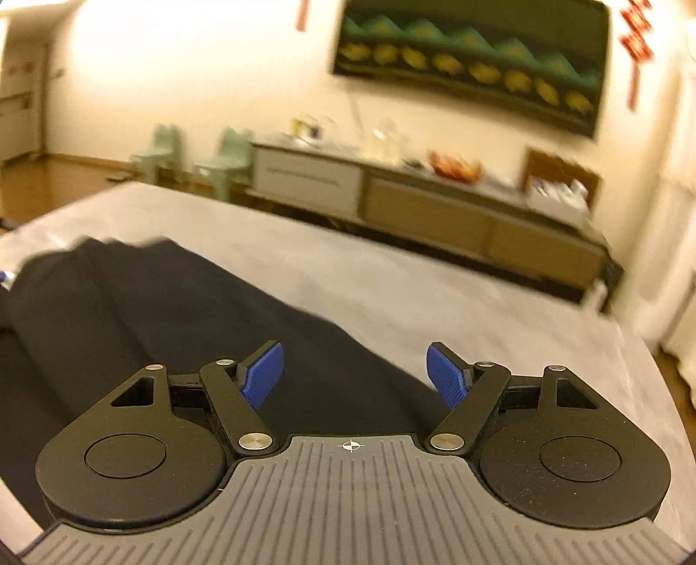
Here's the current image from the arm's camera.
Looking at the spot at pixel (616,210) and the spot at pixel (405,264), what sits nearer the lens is the spot at pixel (405,264).
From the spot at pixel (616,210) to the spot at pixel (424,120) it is 1.2 meters.
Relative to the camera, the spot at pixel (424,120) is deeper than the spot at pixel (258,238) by 1.0 meters.
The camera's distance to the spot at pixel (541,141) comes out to 1.4 meters.
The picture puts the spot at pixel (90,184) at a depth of 2.3 meters.
